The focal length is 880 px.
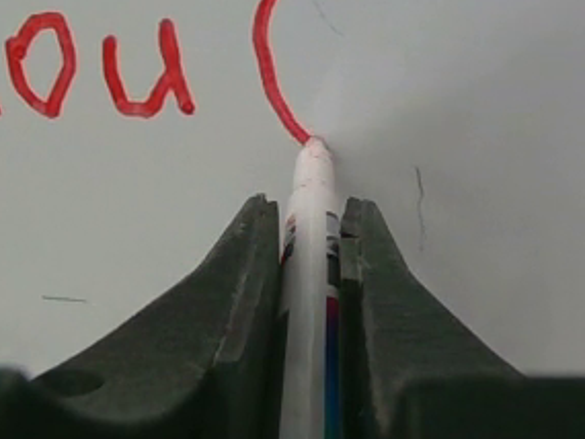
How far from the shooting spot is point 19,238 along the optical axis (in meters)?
0.22

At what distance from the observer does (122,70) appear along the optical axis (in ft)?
0.62

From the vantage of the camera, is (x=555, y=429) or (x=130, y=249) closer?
(x=555, y=429)

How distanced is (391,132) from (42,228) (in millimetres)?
87

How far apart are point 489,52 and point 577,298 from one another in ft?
0.21

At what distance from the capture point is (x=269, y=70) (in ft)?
0.60

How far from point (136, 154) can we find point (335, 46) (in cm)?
5.3

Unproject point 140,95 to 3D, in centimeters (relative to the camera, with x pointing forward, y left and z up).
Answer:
(19.2, 3.2, 2.7)

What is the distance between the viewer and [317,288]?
0.429 feet

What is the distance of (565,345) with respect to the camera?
209 millimetres

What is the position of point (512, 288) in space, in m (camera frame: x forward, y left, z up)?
(0.202, -0.051, -0.015)

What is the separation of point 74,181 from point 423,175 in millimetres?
80

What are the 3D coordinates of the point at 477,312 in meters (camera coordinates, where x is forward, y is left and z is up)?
(0.207, -0.043, -0.021)

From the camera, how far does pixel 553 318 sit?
0.20m

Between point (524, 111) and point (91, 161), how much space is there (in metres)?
0.10

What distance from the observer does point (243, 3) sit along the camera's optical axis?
0.581 feet

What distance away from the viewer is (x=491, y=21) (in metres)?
0.17

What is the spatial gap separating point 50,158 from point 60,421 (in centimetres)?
16.7

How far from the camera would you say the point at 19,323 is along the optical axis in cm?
23.1
